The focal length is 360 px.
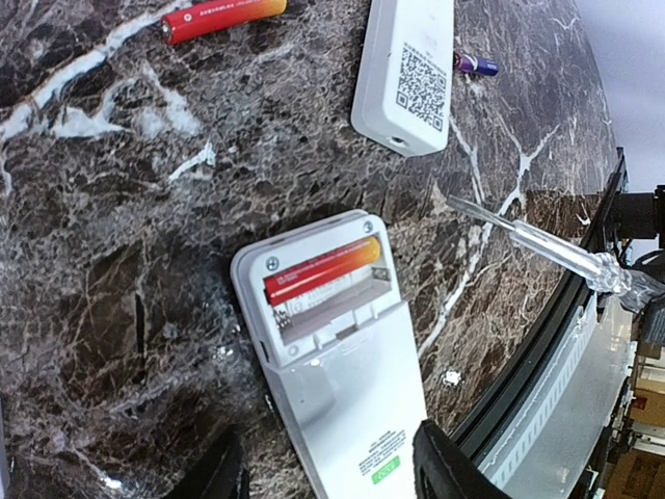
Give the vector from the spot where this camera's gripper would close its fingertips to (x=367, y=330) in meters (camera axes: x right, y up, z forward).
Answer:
(0.012, 0.028, 0.022)

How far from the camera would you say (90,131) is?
0.080 m

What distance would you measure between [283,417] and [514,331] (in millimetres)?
173

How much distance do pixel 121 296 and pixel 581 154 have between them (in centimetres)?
40.1

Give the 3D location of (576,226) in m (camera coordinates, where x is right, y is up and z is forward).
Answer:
(0.240, 0.023, 0.280)

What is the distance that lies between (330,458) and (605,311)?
1.496 ft

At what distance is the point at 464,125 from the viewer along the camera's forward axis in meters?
0.169

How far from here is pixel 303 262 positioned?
104 mm

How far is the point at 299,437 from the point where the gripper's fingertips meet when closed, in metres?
0.017

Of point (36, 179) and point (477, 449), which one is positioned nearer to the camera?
point (36, 179)

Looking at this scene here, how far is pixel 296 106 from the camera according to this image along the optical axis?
0.116 metres

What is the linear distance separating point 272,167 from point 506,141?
6.33 inches

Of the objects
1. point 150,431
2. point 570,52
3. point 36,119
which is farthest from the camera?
point 570,52

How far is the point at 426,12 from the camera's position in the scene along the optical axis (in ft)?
0.399

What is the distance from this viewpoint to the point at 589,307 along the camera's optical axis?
31.1 centimetres

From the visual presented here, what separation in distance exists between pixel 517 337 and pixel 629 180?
55.7cm

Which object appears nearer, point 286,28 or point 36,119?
point 36,119

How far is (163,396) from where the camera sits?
0.094 meters

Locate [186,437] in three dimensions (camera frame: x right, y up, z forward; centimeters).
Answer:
(-4.4, -6.0, 9.8)

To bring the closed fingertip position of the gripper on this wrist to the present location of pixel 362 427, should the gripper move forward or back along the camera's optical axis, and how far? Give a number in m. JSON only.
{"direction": "forward", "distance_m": 0.023}

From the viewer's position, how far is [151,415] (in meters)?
0.092

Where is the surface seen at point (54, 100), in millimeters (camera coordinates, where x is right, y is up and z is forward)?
(-74, 42, 73)

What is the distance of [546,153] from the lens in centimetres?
23.4

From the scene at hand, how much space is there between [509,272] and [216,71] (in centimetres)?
19.3

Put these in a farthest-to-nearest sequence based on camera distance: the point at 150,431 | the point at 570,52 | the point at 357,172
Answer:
the point at 570,52
the point at 357,172
the point at 150,431

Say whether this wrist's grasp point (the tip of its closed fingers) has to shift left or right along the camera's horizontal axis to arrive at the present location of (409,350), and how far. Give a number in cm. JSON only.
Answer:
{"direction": "right", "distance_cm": 2.9}
